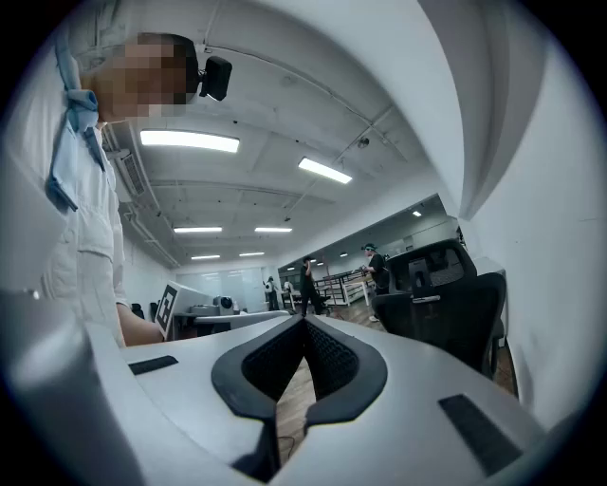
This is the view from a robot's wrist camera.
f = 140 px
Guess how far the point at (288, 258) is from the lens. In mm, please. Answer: 6075
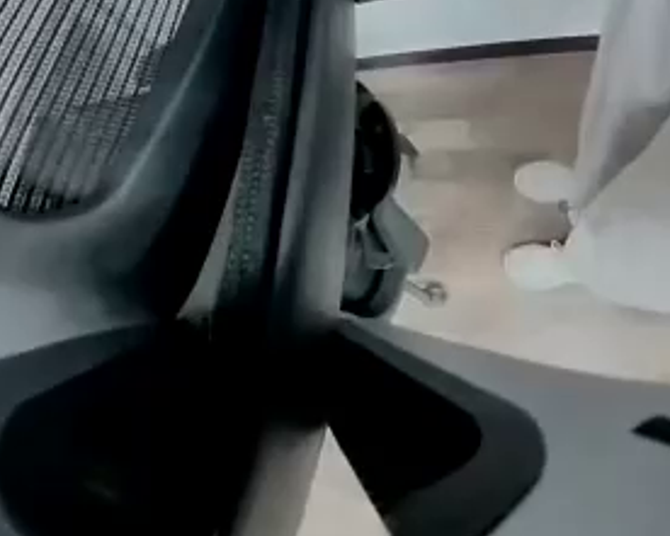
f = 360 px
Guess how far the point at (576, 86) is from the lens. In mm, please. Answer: 886
